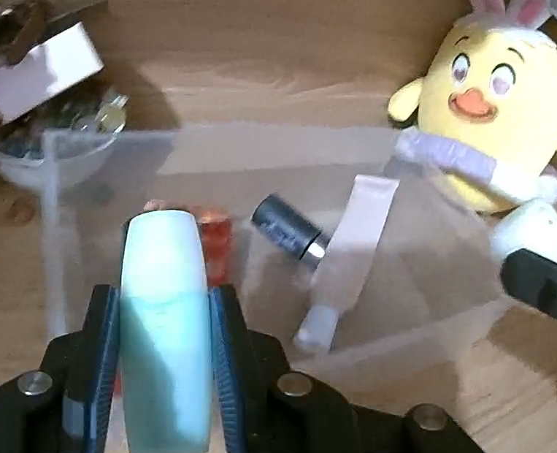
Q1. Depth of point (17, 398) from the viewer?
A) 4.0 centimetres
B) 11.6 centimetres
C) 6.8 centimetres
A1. C)

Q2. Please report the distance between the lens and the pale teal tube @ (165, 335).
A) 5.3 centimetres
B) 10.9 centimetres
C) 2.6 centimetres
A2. B)

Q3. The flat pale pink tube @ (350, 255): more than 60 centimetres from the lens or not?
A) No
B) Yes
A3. A)

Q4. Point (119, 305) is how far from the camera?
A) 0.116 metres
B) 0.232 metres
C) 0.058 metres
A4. A)

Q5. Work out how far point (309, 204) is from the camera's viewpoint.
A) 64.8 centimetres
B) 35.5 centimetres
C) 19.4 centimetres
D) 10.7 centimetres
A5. B)

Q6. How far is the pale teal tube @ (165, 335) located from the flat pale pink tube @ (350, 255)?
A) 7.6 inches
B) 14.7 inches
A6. A)

